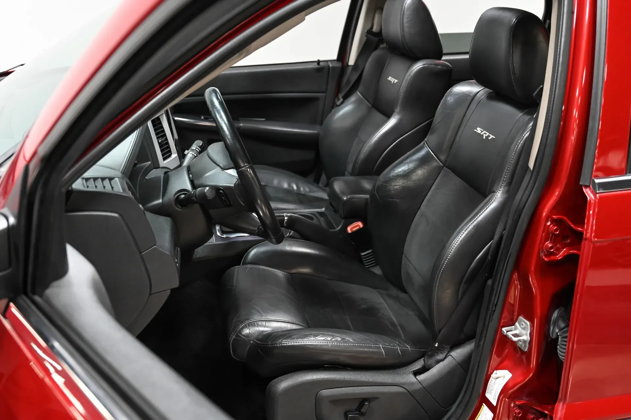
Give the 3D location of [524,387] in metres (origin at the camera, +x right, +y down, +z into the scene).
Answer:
(0.40, 0.34, 1.03)

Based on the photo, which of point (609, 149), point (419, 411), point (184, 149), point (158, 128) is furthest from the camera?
point (184, 149)

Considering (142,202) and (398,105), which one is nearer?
(142,202)

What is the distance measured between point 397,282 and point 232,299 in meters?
0.59

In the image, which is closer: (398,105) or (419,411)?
(419,411)

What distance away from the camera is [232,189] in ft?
5.76

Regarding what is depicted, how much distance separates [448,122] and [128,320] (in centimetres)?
113

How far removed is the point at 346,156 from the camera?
8.60 ft

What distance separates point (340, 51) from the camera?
318 centimetres

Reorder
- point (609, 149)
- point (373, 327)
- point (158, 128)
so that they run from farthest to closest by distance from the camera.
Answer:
point (158, 128) > point (373, 327) > point (609, 149)

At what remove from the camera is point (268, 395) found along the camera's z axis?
4.27ft

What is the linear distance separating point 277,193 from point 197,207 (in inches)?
32.9

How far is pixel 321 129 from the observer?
286 cm

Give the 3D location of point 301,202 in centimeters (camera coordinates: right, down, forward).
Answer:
(-6, -3, 254)

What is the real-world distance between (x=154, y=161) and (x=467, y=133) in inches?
45.5

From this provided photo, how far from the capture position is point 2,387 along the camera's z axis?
0.82 metres

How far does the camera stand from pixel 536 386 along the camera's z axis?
1.03m

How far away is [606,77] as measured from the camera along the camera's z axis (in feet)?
2.72

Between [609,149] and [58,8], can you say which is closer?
[609,149]

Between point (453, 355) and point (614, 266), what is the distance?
0.60 m

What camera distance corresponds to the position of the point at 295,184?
8.75 ft

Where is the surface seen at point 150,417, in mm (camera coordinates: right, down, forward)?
(-215, 269, 698)

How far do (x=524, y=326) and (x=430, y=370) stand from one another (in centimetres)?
42
